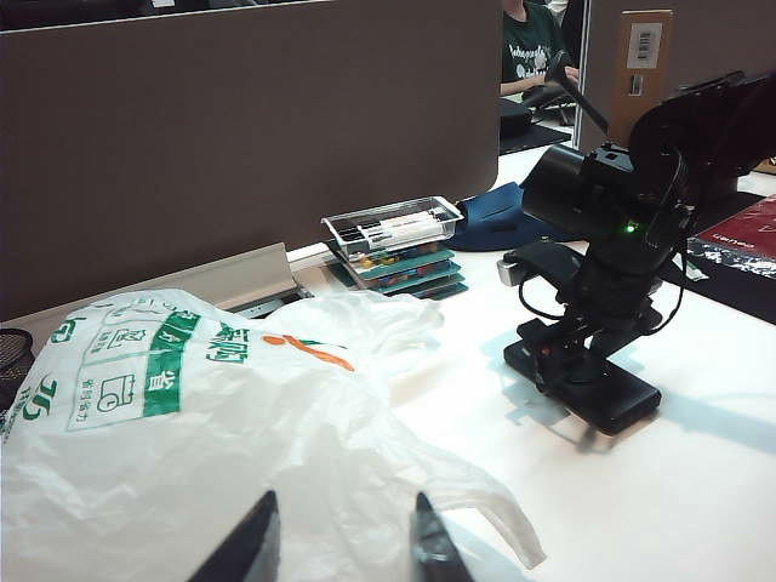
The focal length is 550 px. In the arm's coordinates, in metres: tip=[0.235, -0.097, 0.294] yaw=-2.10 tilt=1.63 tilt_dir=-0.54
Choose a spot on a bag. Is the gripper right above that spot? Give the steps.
Bag: pixel (218, 424)
Spot straight below the gripper: below the picture
Error right in the picture ≈ -0.119 m
Error up in the picture ≈ 0.197 m
Picture right, in the arm's axes = (cos(yaw), sin(yaw)) = (cos(-2.10), sin(-2.10)) = (-0.505, -0.863)
Picture up, in the arm's axes = (-sin(yaw), cos(yaw)) = (0.863, -0.505)
Move = error right * picture right + error up * picture up = -0.119 * (-0.505, -0.863) + 0.197 * (0.863, -0.505) = (0.230, 0.003) m
Goal = tip + move = (0.235, -0.097) + (0.230, 0.003) = (0.465, -0.094) m
Length of the move = sqrt(0.230^2 + 0.003^2) = 0.230 m
Lined up (within 0.02 m)? 0.230 >= 0.02, so no
